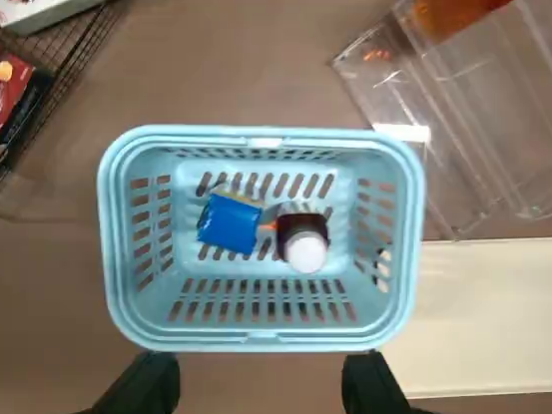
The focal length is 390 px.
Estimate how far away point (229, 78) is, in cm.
52.4
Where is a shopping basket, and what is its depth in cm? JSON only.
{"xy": [123, 286], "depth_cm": 39.8}
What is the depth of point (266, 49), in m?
0.52
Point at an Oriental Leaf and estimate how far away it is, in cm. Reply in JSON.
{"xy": [304, 244], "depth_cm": 36.9}
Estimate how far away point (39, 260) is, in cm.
56.8
